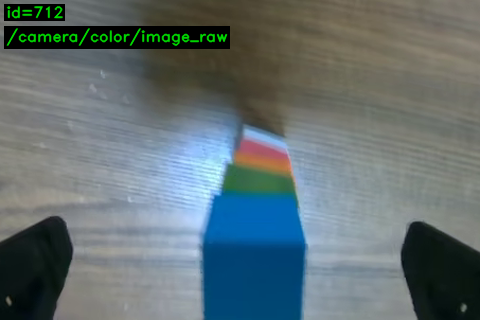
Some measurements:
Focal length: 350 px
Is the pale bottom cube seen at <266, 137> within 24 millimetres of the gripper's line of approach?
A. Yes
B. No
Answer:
B
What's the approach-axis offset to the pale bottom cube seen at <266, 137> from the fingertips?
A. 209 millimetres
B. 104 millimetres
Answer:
B
